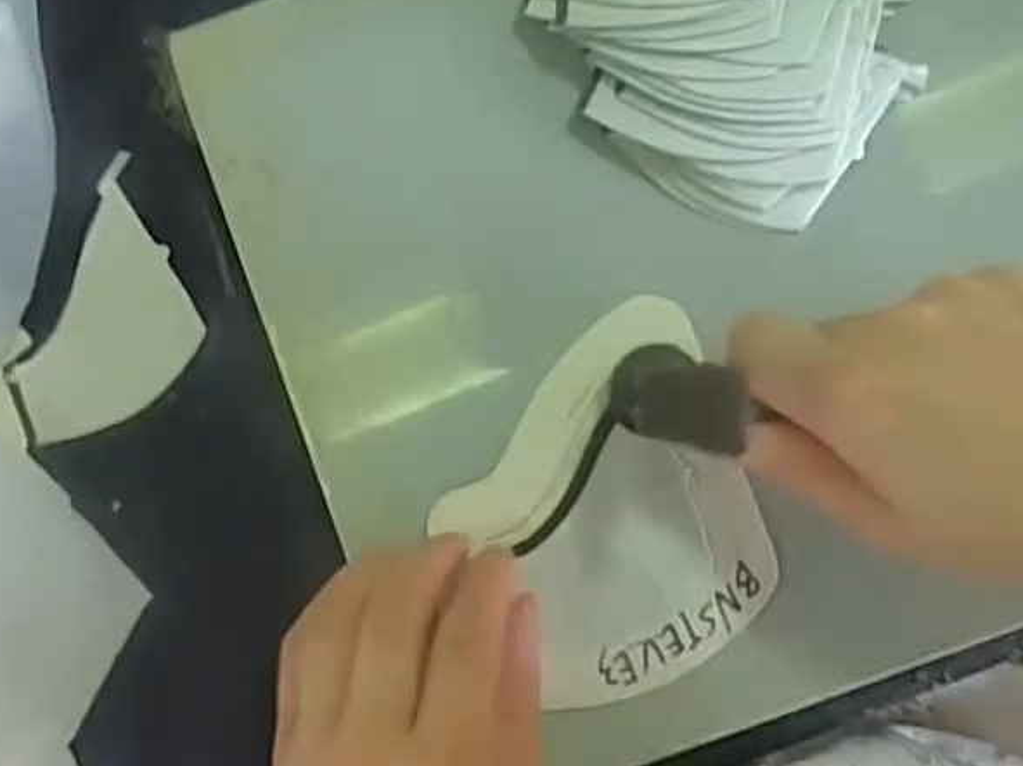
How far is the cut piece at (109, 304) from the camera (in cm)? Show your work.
Edges: (122, 153), (32, 447)
Actual size ≈ 11.1 cm
Size in the image = √((122 - 32)² + (447 - 153)²) = 307 px
Focal length ≈ 990 px
Distance = focal length × actual size / size in the image = 990 × 11.1 / 307 = 35.8 cm
